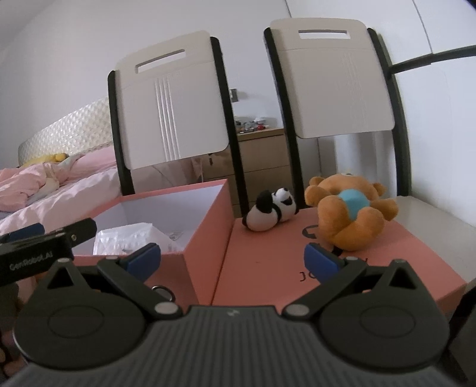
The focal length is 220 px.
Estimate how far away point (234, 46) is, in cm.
120.7
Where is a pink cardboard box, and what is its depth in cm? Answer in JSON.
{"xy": [202, 254], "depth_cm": 23.9}
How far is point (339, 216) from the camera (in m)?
0.26
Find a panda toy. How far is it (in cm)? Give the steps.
Location: (271, 208)
Endpoints: (259, 194), (275, 225)
Size in pixels = √((275 - 259)² + (225 - 194)²) = 35 px
Real size ≈ 6.2 cm
Depth = focal length · real size / size in pixels = 220 · 6.2 / 35 = 39.0 cm
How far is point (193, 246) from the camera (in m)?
0.22
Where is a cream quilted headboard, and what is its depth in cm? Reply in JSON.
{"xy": [85, 129], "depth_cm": 129.7}
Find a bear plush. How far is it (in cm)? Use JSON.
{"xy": [352, 214], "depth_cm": 26.3}
